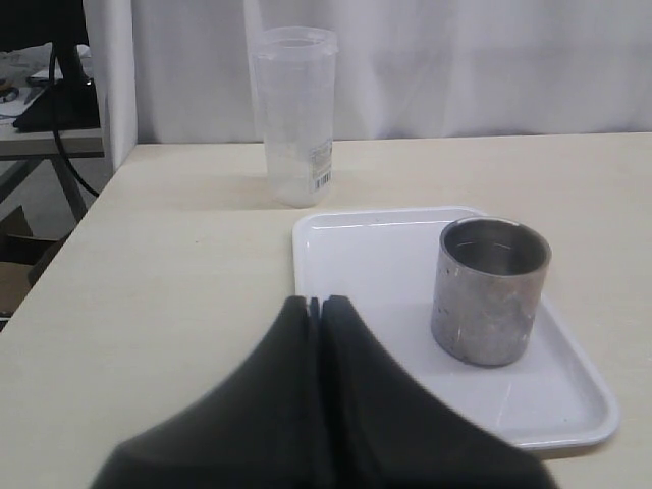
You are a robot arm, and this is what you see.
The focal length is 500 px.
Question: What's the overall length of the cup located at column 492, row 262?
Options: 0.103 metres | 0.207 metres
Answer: 0.103 metres

